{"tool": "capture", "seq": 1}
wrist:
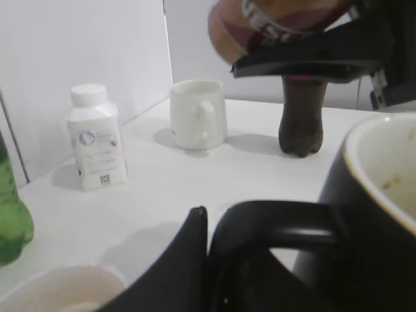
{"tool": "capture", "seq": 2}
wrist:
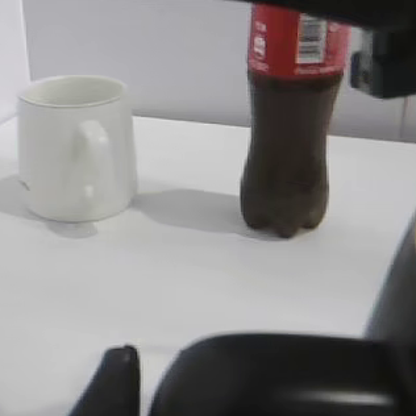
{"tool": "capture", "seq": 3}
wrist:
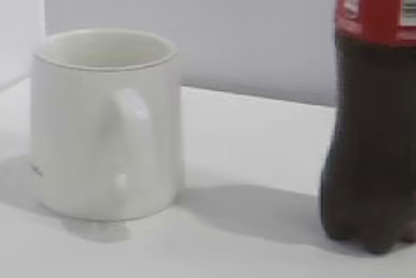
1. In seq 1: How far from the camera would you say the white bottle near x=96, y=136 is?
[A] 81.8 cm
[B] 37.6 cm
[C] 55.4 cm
B
